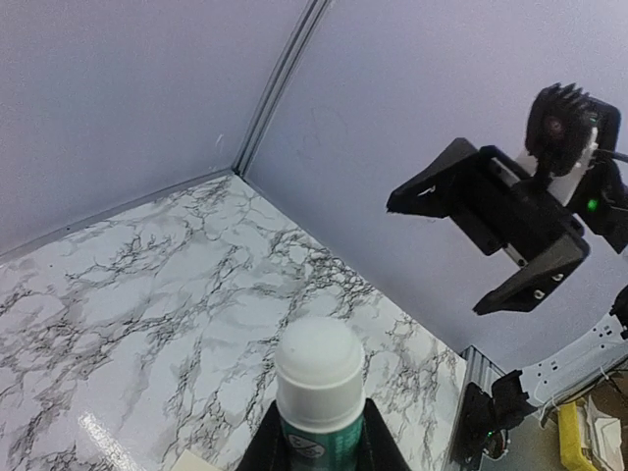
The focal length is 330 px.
Between the surface at (328, 309) and the surface at (450, 297), the more distant from the lens is the surface at (450, 297).
The surface at (149, 399) and the surface at (437, 77) sit about sixty-nine centimetres from each other.
The surface at (361, 398) lies at roughly six centimetres from the camera.
Out of the surface at (437, 77) and the surface at (149, 399), the one further from the camera is the surface at (437, 77).
The estimated depth of the surface at (521, 296) from the camera is nineteen centimetres.
The camera is separated from the surface at (76, 177) by forty-two centimetres.
